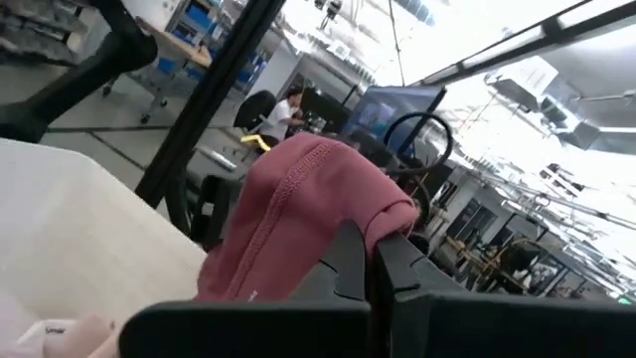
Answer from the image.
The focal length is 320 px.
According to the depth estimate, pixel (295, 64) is 4.7 m from the camera.
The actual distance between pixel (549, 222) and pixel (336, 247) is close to 5.5 m.
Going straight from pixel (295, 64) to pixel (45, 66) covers 2.9 m.
